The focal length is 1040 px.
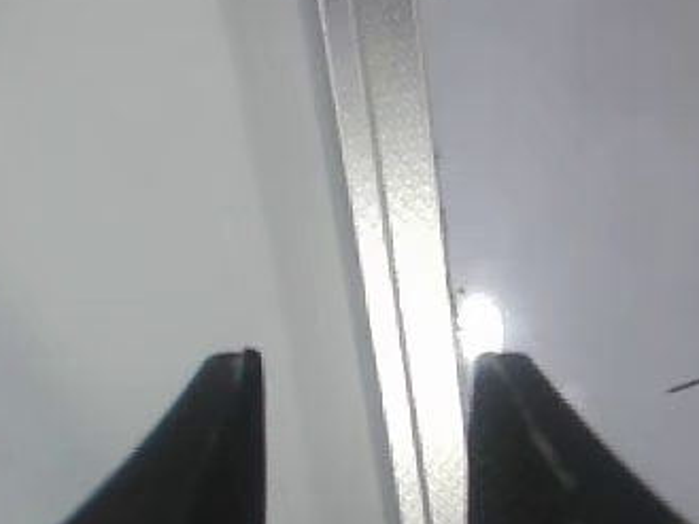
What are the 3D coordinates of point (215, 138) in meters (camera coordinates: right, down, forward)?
(-0.028, -0.025, 0.213)

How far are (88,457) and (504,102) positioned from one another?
12.7cm

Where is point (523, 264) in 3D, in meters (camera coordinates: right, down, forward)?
(0.039, 0.000, 0.234)

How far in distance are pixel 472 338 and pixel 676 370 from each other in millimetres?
51

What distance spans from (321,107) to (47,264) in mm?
68

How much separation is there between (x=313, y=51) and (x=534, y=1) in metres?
0.045

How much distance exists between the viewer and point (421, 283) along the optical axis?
0.235 metres

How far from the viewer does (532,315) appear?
242 mm

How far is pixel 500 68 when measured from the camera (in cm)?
21.0

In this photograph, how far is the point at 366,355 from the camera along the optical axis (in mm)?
244

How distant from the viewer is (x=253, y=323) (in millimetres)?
237

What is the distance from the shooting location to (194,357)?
24.0 centimetres

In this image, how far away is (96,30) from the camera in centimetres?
19.9

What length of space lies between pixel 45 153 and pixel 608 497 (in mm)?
154

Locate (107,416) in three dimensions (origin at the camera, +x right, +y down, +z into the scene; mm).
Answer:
(-56, 35, 246)

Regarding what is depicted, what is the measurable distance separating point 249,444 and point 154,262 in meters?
0.128

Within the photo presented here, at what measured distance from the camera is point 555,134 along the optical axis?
0.219 meters

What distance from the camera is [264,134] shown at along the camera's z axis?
213 millimetres
